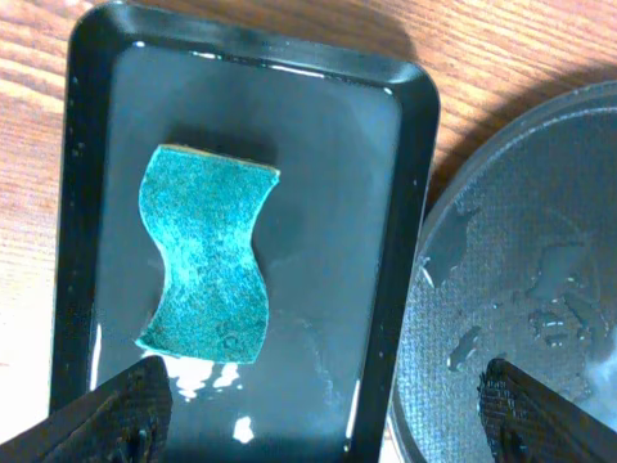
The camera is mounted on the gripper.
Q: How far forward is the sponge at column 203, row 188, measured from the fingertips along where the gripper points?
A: 136 mm
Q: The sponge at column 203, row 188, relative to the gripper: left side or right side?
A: left
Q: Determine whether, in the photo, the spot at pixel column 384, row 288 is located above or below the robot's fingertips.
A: above
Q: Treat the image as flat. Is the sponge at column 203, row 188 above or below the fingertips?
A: above
